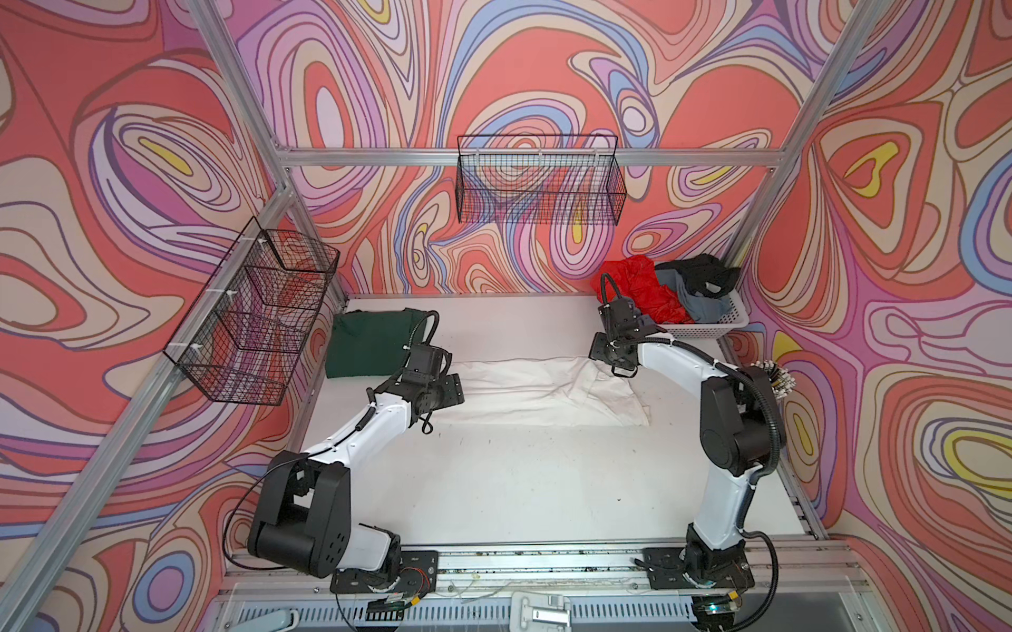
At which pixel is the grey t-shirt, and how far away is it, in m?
(700, 308), 1.076 m
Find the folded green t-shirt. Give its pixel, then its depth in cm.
(355, 347), 108.7 cm
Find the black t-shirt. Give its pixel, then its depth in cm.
(706, 276), 113.5 cm
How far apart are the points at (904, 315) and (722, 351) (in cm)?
48.6
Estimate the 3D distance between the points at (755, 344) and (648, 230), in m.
0.433
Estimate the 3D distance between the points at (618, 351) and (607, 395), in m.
0.281
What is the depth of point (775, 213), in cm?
99.6
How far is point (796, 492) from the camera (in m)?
0.896
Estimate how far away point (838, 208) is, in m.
0.797
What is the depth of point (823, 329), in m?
0.826
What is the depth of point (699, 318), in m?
1.076
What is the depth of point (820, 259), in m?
0.839
